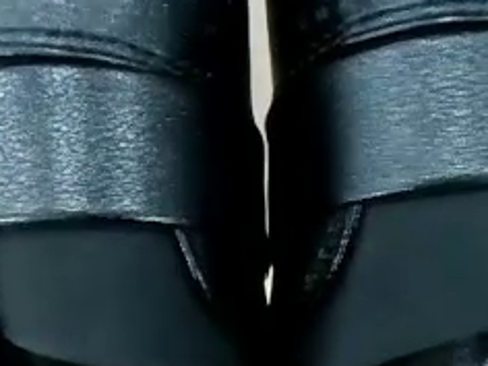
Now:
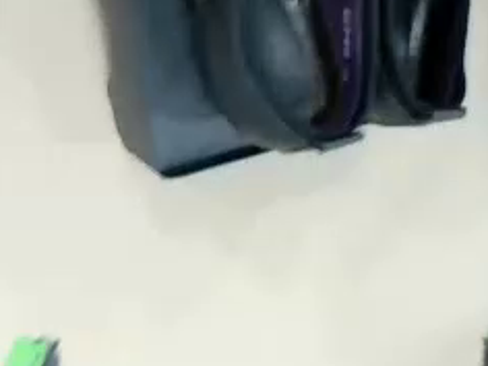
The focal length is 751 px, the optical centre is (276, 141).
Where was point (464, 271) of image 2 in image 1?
out of view
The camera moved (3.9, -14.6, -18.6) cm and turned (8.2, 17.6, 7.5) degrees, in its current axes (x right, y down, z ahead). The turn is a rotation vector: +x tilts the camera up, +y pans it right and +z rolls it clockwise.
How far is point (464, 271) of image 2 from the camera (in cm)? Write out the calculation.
In image 1: out of view, so can't triangulate
Depth by eye ≈ 61.4 cm
